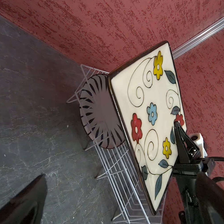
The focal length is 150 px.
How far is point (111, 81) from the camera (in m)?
0.172
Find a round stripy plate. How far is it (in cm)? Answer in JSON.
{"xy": [93, 112], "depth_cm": 46.8}
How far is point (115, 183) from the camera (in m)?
0.488
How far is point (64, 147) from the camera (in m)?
0.386
